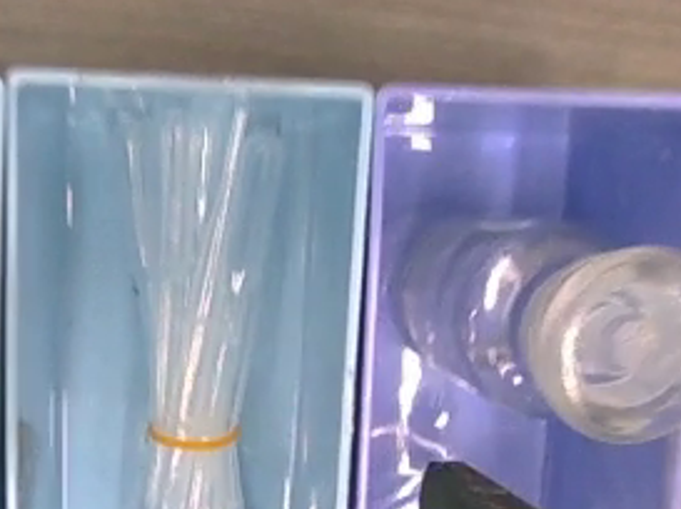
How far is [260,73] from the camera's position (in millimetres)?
271

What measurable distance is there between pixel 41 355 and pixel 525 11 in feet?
0.525

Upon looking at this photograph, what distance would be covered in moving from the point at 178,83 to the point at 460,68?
10.7 cm

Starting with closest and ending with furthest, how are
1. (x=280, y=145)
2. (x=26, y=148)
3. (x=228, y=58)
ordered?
1. (x=26, y=148)
2. (x=280, y=145)
3. (x=228, y=58)

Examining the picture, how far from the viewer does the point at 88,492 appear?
0.267m

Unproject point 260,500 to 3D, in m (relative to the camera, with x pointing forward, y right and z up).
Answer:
(0.274, -0.023, -0.070)

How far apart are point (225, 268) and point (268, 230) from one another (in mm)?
16

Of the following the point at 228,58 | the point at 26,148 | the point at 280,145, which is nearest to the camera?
the point at 26,148

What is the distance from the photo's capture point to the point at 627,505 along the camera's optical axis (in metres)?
0.239

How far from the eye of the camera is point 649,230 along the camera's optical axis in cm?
24.2

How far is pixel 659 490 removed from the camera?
8.90 inches

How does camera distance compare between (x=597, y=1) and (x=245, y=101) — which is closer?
(x=245, y=101)

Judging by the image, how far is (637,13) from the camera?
28.8 centimetres

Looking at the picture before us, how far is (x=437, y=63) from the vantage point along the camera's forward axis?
28.0cm

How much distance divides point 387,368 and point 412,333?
17 mm

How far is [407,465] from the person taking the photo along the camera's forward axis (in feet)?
0.926

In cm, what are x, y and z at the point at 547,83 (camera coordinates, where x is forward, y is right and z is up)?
(28.5, 5.6, 4.6)

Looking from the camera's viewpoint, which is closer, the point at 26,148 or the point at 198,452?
the point at 26,148

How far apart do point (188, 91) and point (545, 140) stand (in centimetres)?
12.0

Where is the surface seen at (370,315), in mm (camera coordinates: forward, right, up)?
(209, 6, -13)

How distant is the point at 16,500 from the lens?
20.1cm

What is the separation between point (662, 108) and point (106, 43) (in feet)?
0.459

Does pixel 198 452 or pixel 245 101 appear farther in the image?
pixel 198 452
